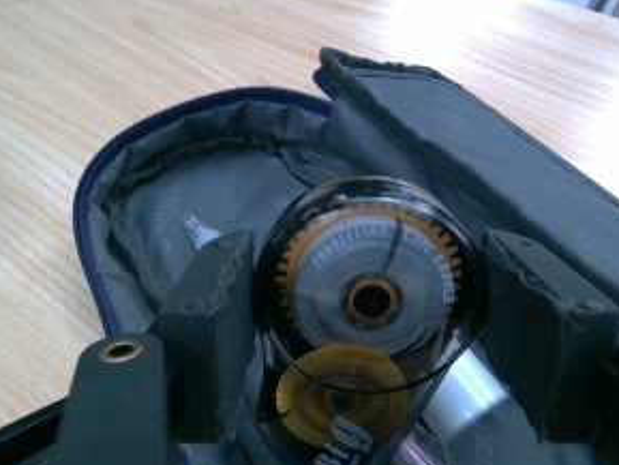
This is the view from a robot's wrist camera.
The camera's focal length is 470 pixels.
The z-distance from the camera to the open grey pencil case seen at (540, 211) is 15.7 centimeters.
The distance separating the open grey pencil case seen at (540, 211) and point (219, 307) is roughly 12.7 centimeters.
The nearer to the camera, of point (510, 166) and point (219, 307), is point (219, 307).
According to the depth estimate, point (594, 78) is 30.3 centimeters from the camera.
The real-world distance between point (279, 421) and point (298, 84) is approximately 23.4 centimeters.
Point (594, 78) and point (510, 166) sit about 18.7 centimeters from each other.
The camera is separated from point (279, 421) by 9.4 centimeters.
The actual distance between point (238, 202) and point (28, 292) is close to 9.2 centimeters.
